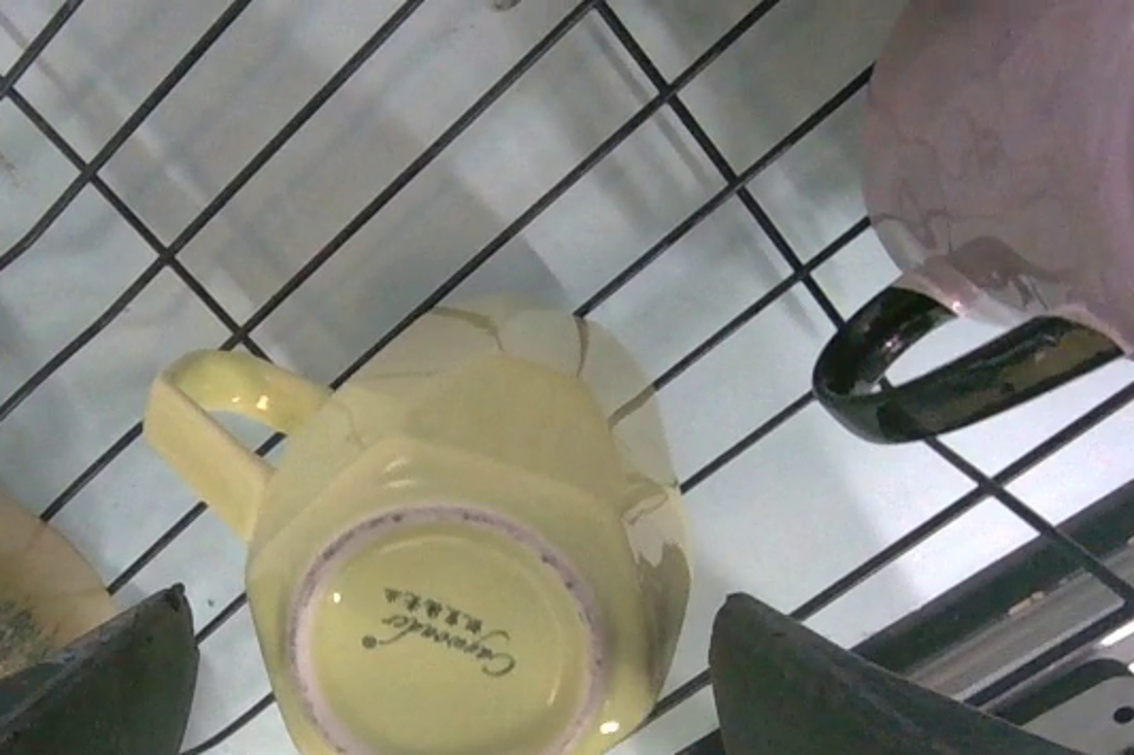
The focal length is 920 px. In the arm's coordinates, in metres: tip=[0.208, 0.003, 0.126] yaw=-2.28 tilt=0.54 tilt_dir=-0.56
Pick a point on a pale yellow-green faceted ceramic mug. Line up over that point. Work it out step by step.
Pale yellow-green faceted ceramic mug: at (462, 519)
Going straight down, the gripper lands at: (450, 614)
Offset right in the picture ~ 0.004 m
Offset up in the picture ~ 0.025 m
Picture right, in the arm's axes = (cos(yaw), sin(yaw)) = (cos(-2.28), sin(-2.28)) = (-0.651, -0.759)
Picture up, in the arm's axes = (-sin(yaw), cos(yaw)) = (0.759, -0.651)
Move = offset right * picture right + offset up * picture up = 0.004 * (-0.651, -0.759) + 0.025 * (0.759, -0.651) = (0.016, -0.019) m
New position = tip + move = (0.208, 0.003) + (0.016, -0.019) = (0.224, -0.016) m
Length of the move = sqrt(0.016**2 + (-0.019)**2) = 0.025 m
Lined up already (within 0.02 m)? 0.025 >= 0.02, so no
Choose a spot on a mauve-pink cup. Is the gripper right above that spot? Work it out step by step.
Mauve-pink cup: at (1107, 171)
Going straight down, the gripper lands at: (450, 614)
Offset right in the picture ~ 0.092 m
Offset up in the picture ~ 0.069 m
Picture right, in the arm's axes = (cos(yaw), sin(yaw)) = (cos(-2.28), sin(-2.28)) = (-0.651, -0.759)
Picture up, in the arm's axes = (-sin(yaw), cos(yaw)) = (0.759, -0.651)
Move = offset right * picture right + offset up * picture up = 0.092 * (-0.651, -0.759) + 0.069 * (0.759, -0.651) = (-0.008, -0.115) m
New position = tip + move = (0.208, 0.003) + (-0.008, -0.115) = (0.200, -0.112) m
Length of the move = sqrt((-0.008)**2 + (-0.115)**2) = 0.115 m
Lined up (within 0.02 m)? 0.115 >= 0.02, so no
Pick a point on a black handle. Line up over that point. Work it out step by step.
Black handle: at (1052, 349)
Going straight down, the gripper lands at: (450, 614)
Offset right in the picture ~ 0.097 m
Offset up in the picture ~ 0.041 m
Picture right, in the arm's axes = (cos(yaw), sin(yaw)) = (cos(-2.28), sin(-2.28)) = (-0.651, -0.759)
Picture up, in the arm's axes = (-sin(yaw), cos(yaw)) = (0.759, -0.651)
Move = offset right * picture right + offset up * picture up = 0.097 * (-0.651, -0.759) + 0.041 * (0.759, -0.651) = (-0.032, -0.100) m
New position = tip + move = (0.208, 0.003) + (-0.032, -0.100) = (0.176, -0.097) m
Length of the move = sqrt((-0.032)**2 + (-0.100)**2) = 0.105 m
Lined up already (within 0.02 m)? 0.105 >= 0.02, so no
